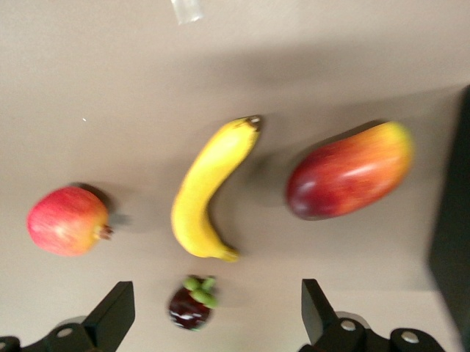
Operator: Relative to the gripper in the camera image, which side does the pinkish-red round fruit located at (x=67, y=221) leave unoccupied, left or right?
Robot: Right
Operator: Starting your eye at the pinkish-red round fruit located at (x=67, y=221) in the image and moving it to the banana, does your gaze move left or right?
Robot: Right
